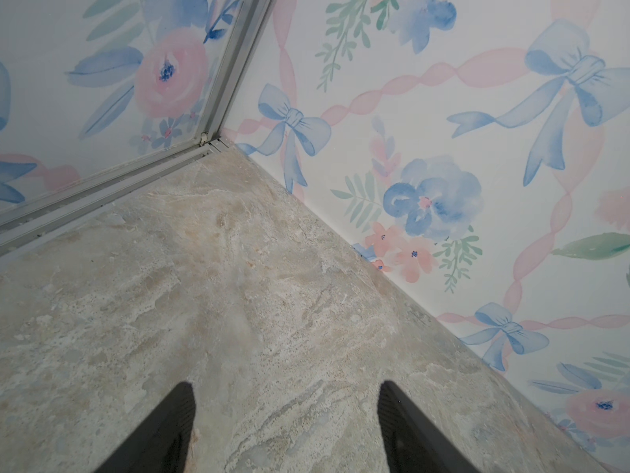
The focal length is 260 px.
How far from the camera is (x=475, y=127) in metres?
0.429

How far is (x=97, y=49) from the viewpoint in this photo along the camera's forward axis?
0.745ft

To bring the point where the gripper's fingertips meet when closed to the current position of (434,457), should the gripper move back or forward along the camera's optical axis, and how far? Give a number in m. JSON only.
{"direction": "back", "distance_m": 0.030}

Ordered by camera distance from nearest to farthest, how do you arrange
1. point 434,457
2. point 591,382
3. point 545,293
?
point 434,457
point 545,293
point 591,382

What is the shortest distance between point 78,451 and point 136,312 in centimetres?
9.5

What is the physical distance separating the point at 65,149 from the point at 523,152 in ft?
1.980

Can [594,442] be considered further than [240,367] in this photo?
Yes

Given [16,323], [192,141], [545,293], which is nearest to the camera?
[16,323]

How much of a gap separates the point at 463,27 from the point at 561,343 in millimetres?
562

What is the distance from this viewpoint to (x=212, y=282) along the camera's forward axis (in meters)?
0.285

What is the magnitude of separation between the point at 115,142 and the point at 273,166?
26.9cm

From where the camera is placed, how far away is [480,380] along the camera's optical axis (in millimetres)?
524

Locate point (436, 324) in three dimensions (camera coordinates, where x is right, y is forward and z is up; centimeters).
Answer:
(23.3, 54.3, -16.2)

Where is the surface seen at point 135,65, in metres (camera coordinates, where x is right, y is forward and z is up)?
(-0.201, 0.277, 0.178)

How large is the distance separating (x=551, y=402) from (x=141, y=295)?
2.709ft

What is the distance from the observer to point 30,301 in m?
0.178

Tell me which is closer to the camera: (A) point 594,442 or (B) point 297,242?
(B) point 297,242

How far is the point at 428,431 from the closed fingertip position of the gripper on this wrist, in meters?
0.045

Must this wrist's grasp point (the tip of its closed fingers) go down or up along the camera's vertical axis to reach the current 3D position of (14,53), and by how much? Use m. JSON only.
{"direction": "up", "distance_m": 0.177}

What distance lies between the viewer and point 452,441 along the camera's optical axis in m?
0.375

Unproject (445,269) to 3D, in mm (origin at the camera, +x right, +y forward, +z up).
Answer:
(249, 542, -61)

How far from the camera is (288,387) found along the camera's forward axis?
0.883 ft

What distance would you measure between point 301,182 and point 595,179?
44.4 centimetres

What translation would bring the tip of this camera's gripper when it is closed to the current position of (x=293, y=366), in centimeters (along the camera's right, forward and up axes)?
(-1.5, 19.4, -8.3)

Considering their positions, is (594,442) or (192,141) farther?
(594,442)

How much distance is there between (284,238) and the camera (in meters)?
0.410

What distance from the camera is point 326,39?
0.414 meters
